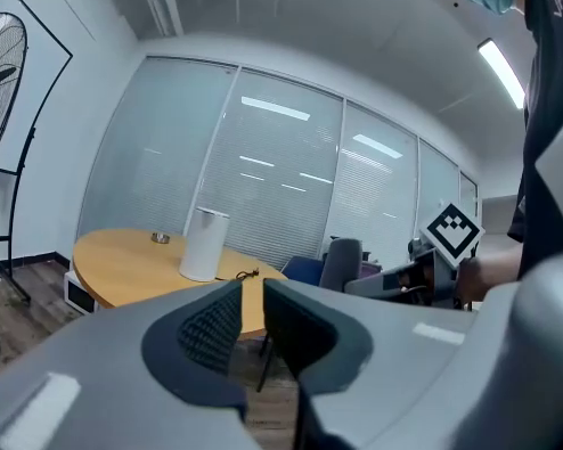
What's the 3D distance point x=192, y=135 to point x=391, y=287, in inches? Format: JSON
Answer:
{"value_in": 61.0}
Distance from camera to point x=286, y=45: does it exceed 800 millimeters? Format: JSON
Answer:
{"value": true}
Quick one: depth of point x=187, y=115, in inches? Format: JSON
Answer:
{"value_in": 45.5}
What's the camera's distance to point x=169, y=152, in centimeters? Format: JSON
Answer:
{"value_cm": 114.7}
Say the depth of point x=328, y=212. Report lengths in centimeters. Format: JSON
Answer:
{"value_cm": 148.3}
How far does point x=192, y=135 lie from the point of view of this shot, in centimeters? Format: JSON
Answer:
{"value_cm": 118.0}
